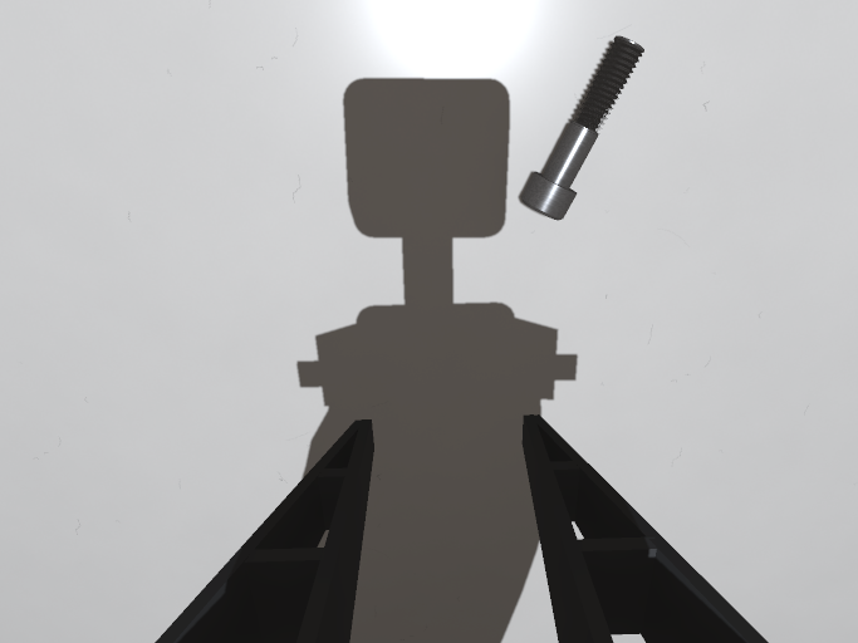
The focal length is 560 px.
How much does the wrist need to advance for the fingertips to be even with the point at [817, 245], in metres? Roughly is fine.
The point at [817, 245] is 0.10 metres ahead.
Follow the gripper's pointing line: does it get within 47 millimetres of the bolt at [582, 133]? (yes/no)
no
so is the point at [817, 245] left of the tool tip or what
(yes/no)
no
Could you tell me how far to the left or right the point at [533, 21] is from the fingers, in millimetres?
It comes to 27 millimetres right.
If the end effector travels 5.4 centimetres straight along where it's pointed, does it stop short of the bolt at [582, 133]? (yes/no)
yes
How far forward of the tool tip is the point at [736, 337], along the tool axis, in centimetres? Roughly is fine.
Something like 10 centimetres.
